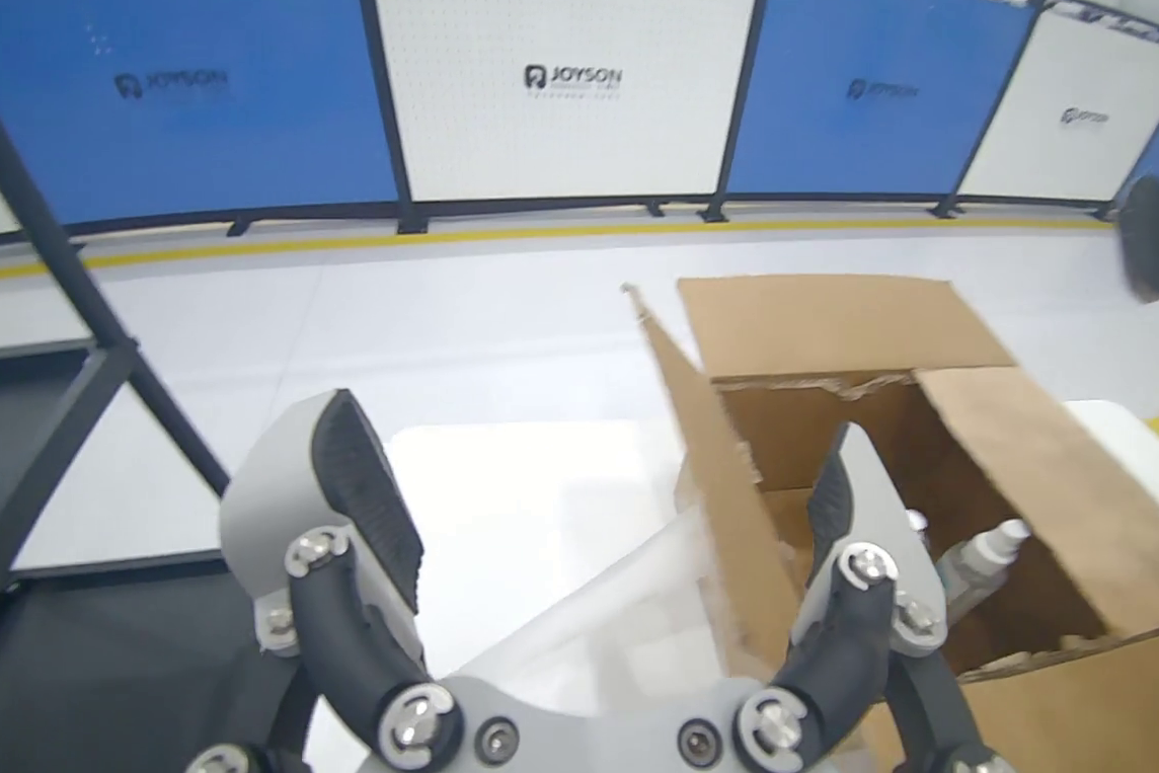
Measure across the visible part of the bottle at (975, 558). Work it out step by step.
Real size ≈ 4.1 cm
Edges: (962, 542), (998, 588)
Size in pixels = sqrt((998 - 962)^2 + (588 - 542)^2) = 58 px
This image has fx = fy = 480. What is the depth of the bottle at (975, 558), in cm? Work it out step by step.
Depth = focal length * real size / size in pixels = 480 * 4.1 / 58 = 33.9 cm
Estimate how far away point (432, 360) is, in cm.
153.0
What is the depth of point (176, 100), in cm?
164.5
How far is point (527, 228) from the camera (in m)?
2.179
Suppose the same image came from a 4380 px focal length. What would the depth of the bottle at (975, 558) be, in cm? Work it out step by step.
Depth = focal length * real size / size in pixels = 4380 * 4.1 / 58 = 309.6 cm
